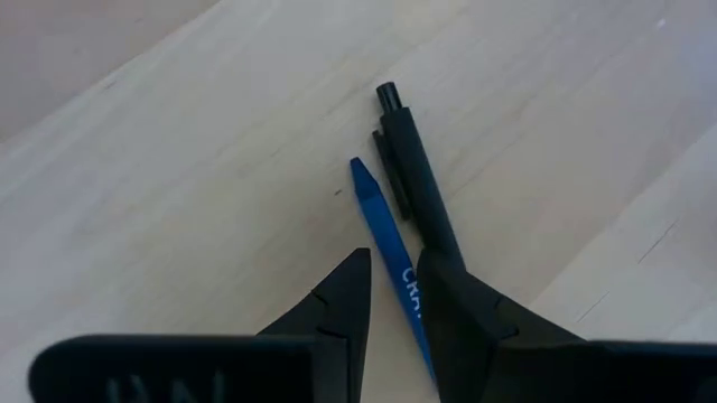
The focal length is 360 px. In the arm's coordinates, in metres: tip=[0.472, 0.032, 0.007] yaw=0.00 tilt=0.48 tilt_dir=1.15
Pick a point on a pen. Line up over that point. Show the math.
Pen: at (374, 206)
Going straight down, the gripper lands at: (393, 267)
Gap right in the image ≈ -0.006 m
Gap up in the image ≈ 0.019 m
Image right, in the arm's axes = (cos(yaw), sin(yaw)) = (cos(0.00), sin(0.00)) = (1.000, 0.000)
Image up, in the arm's axes = (-sin(yaw), cos(yaw)) = (0.000, 1.000)
Move = gap right · image right + gap up · image up = -0.006 · (1.000, 0.000) + 0.019 · (0.000, 1.000) = (-0.006, 0.019) m
Goal = tip + move = (0.472, 0.032) + (-0.006, 0.019) = (0.466, 0.051) m
Distance to move = √((-0.006)² + 0.019²) = 0.01992 m
Already lined up (within 0.02 m)? 0.01992 < 0.02, so yes
